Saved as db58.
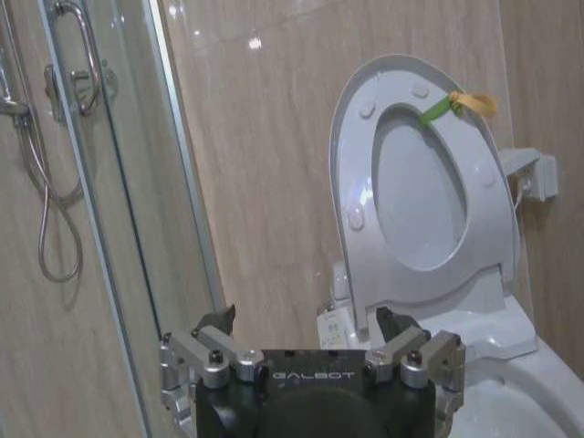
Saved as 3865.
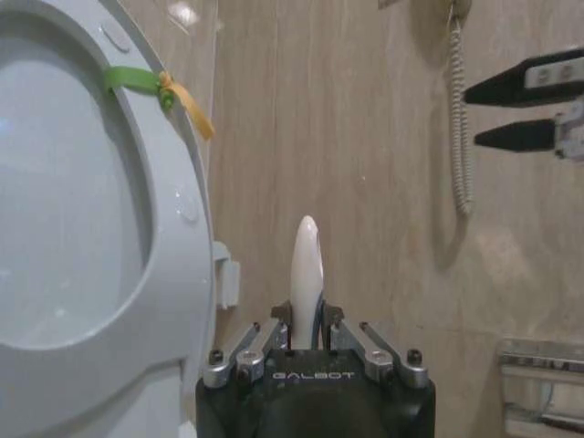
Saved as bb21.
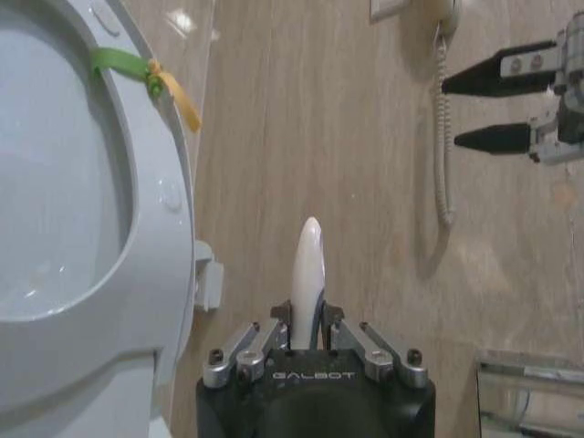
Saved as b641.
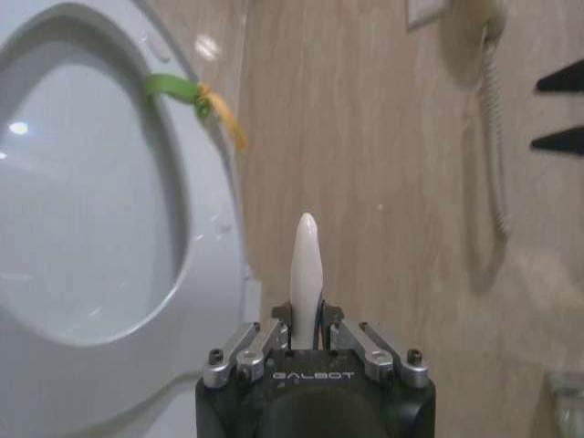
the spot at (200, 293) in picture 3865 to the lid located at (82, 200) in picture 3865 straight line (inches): 7
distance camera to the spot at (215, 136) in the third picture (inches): 36
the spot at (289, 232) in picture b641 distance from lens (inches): 31
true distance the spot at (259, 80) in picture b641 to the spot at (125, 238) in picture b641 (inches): 28
